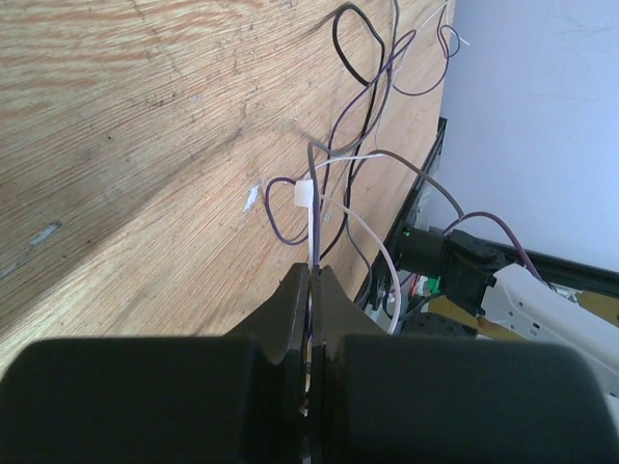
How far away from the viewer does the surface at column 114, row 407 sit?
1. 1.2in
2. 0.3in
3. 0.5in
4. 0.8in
1. 1.2in
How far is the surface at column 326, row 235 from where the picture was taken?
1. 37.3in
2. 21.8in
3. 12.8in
3. 12.8in
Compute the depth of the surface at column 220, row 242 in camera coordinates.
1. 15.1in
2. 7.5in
2. 7.5in
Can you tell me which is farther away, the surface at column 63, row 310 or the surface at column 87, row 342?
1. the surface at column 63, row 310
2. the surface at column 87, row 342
1. the surface at column 63, row 310
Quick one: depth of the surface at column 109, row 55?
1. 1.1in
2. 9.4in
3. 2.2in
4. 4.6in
4. 4.6in
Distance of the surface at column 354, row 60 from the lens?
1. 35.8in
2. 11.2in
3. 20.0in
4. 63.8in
2. 11.2in
